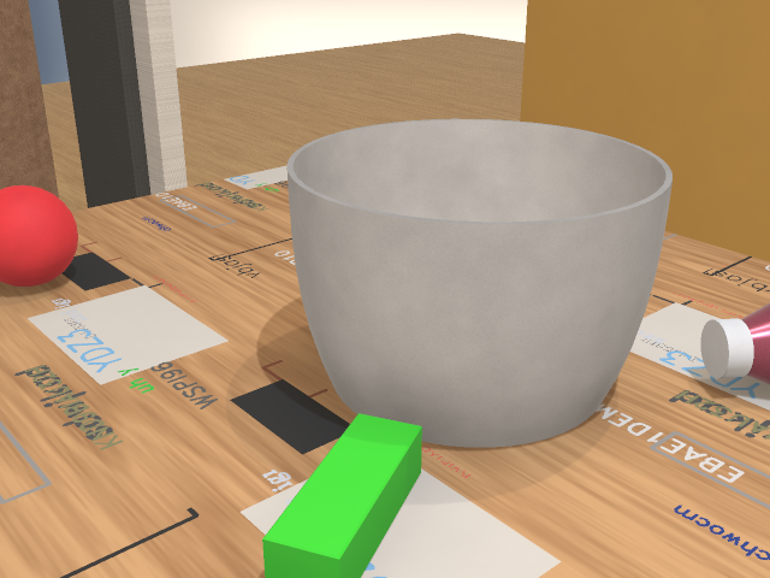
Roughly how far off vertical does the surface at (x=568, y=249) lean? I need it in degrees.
0°.
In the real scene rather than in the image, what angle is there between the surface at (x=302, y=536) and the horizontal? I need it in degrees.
0°.
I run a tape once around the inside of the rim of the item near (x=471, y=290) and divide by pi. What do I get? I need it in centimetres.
18cm.
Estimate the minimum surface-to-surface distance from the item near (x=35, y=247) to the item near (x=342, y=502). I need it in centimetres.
27cm.
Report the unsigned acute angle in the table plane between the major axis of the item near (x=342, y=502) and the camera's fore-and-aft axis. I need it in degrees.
21°.
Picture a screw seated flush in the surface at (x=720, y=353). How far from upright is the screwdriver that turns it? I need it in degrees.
90°.
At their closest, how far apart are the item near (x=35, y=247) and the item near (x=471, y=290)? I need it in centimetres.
18cm.
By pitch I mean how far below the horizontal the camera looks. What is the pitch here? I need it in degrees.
24°.
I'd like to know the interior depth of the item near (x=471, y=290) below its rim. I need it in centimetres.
11cm.
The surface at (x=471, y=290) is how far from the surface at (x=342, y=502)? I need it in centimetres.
10cm.
